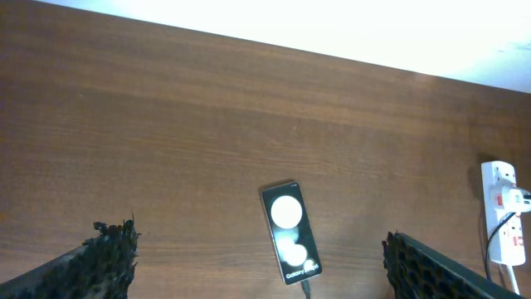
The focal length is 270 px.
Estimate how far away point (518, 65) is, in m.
0.558
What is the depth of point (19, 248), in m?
0.391
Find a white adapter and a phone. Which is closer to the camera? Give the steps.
White adapter: pixel (506, 202), depth ~ 51.7 cm
Phone: pixel (292, 236), depth ~ 46.9 cm
Comparison: 46.9 < 51.7
Closer to the camera: phone
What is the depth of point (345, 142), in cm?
53.4
